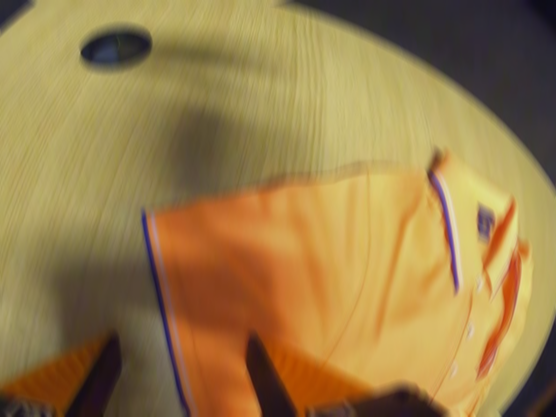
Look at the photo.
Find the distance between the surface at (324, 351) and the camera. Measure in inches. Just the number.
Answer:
6.2
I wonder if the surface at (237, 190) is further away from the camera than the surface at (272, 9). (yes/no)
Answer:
no
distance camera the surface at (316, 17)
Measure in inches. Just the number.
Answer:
9.0
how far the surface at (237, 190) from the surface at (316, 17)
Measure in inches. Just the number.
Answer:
8.9
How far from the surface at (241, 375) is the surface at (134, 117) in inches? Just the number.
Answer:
7.1
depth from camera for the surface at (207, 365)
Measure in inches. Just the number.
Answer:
5.2
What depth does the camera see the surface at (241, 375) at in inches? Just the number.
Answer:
5.4
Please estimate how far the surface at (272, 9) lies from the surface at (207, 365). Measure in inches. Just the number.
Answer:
12.5
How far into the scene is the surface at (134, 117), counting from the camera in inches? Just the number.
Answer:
5.8
